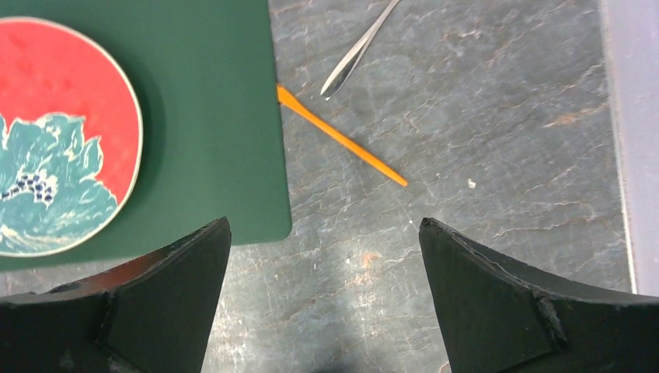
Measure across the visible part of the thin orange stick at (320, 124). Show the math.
Actual size ≈ 15.2 cm
Edge pixels: (277, 92), (400, 184)
Size in the image = √((400 − 277)² + (184 − 92)²) = 154 px
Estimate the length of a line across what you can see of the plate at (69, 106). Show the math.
Actual size ≈ 19.8 cm
Edge pixels: (71, 29), (71, 247)
Size in the image = 247 − 29 = 218 px
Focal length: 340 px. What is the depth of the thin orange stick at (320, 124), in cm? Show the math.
Depth = focal length × actual size / size in the image = 340 × 15.2 / 154 = 33.6 cm
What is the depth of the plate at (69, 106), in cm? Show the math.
Depth = focal length × actual size / size in the image = 340 × 19.8 / 218 = 30.9 cm
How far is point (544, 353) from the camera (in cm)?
6.5
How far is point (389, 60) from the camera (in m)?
0.332
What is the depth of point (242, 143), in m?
0.331
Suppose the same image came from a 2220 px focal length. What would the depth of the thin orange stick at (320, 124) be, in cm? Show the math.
Depth = focal length × actual size / size in the image = 2220 × 15.2 / 154 = 219.1 cm
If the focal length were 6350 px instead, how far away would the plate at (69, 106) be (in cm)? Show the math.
Depth = focal length × actual size / size in the image = 6350 × 19.8 / 218 = 576.7 cm
